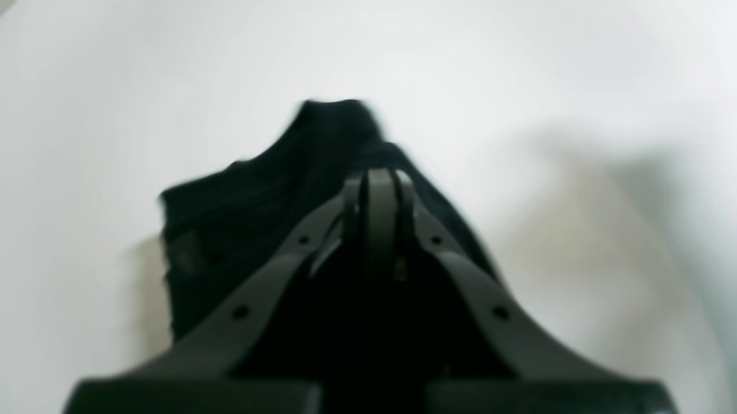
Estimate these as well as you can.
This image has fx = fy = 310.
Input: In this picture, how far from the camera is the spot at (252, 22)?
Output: I'd estimate 0.254 m.
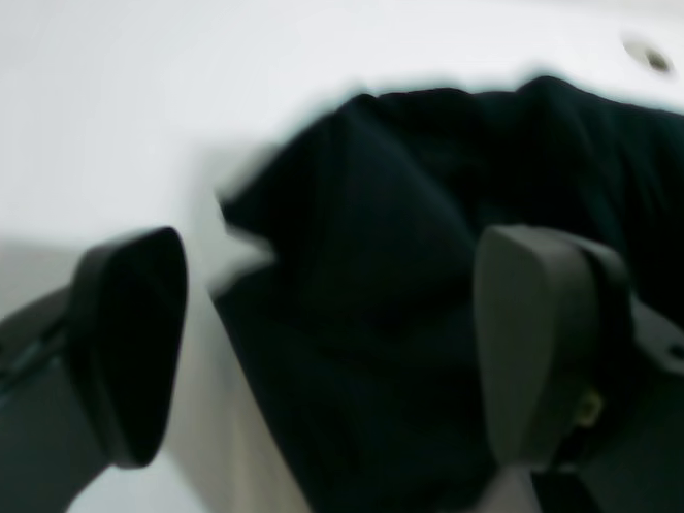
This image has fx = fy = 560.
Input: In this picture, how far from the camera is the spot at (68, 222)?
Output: I'd estimate 0.262 m.
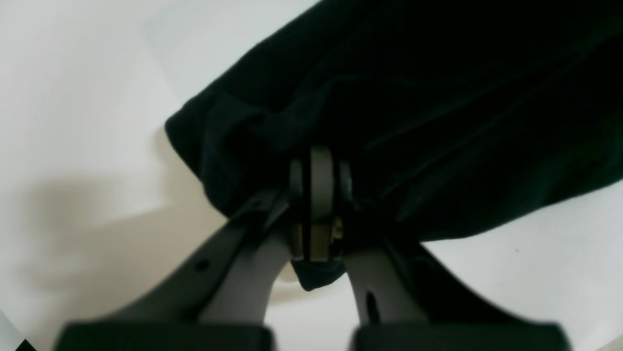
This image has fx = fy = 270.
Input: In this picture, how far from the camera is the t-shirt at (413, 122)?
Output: I'd estimate 0.104 m.
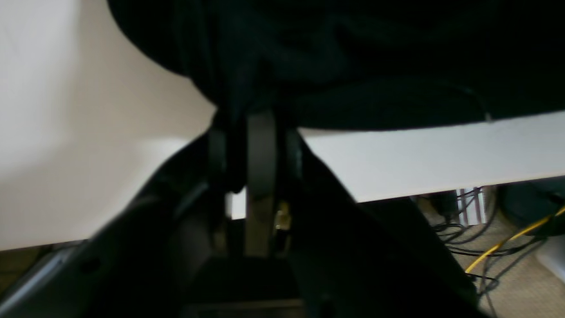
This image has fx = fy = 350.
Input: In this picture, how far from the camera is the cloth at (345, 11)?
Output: I'd estimate 0.140 m.
